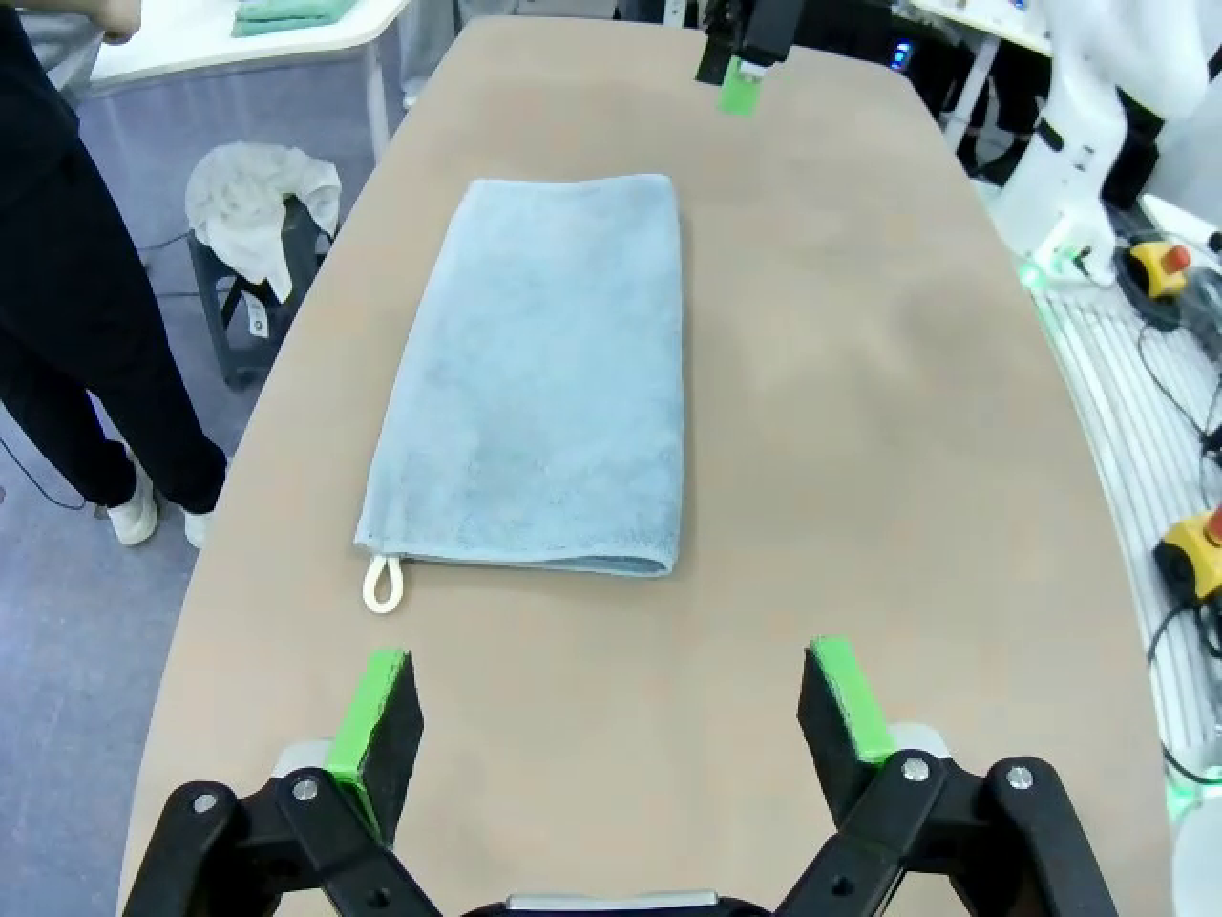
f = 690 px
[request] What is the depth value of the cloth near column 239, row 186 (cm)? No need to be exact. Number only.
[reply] 117
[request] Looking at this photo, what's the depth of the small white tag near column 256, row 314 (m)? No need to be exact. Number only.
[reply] 1.31
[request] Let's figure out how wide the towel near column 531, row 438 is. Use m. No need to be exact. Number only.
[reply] 0.18
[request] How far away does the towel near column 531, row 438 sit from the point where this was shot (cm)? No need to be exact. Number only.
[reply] 41
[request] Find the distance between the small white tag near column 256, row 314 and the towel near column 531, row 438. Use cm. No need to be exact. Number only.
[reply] 119
